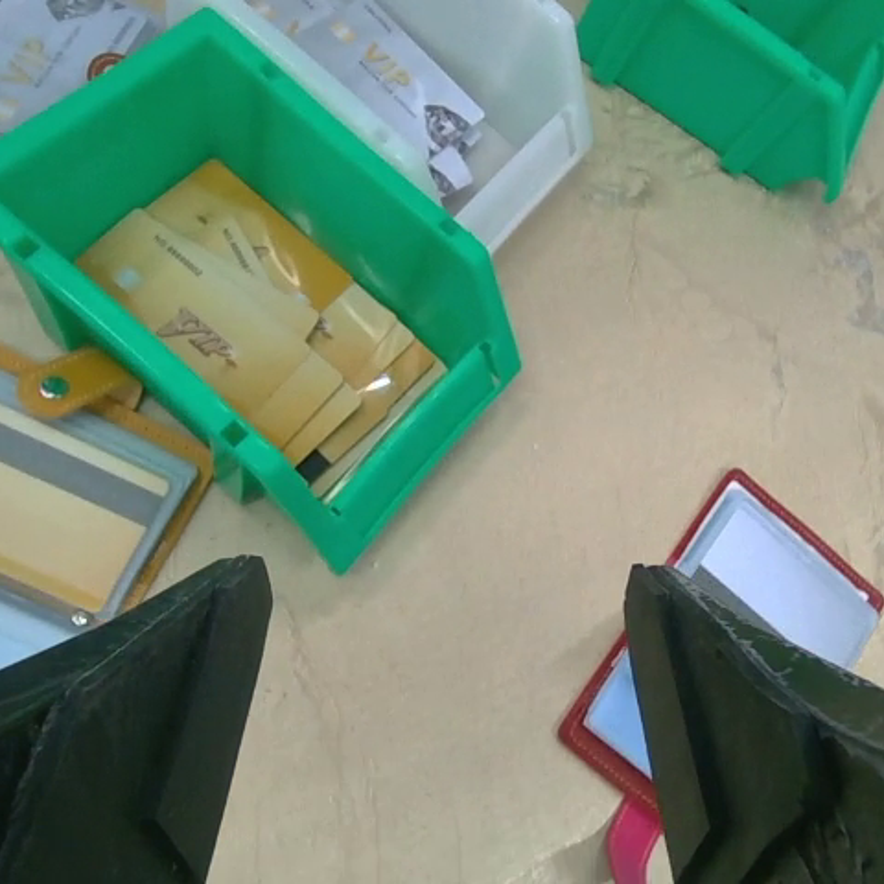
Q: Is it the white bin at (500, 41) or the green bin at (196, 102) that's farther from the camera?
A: The white bin
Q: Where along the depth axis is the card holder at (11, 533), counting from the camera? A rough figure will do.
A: 28 centimetres
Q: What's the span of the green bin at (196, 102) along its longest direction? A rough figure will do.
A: 18 centimetres
